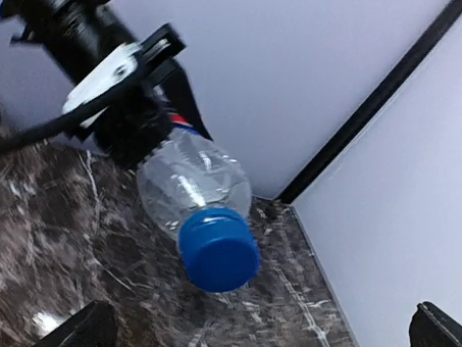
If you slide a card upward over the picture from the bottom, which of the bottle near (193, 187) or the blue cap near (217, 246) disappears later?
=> the bottle
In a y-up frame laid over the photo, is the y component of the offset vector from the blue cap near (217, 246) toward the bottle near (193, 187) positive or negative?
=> positive
